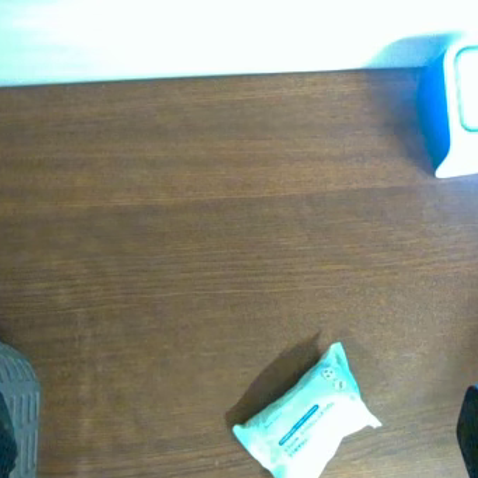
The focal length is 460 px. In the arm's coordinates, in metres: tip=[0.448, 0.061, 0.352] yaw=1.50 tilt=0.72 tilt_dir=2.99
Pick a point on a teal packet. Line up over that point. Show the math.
Teal packet: pixel (307, 419)
Spot straight below the gripper: (210, 383)
Error right in the image ≈ 0.089 m
Error up in the image ≈ -0.030 m
Image right, in the arm's axes = (cos(yaw), sin(yaw)) = (cos(1.50), sin(1.50)) = (0.071, 0.997)
Image up, in the arm's axes = (-sin(yaw), cos(yaw)) = (-0.997, 0.071)
Move = error right · image right + error up · image up = 0.089 · (0.071, 0.997) + (-0.030) · (-0.997, 0.071) = (0.036, 0.087) m
Target = tip + move = (0.448, 0.061) + (0.036, 0.087) = (0.484, 0.148) m
Distance to move = √(0.036² + 0.087²) = 0.094 m
Lined up to begin with (within 0.02 m)? 0.094 ≥ 0.02, so no
